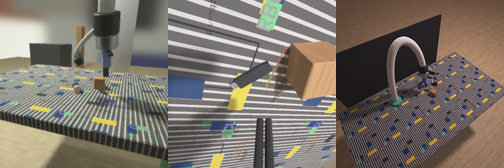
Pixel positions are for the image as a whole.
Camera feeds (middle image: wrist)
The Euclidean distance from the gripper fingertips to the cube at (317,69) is 61 millimeters.
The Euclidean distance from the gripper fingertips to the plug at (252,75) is 58 millimeters.
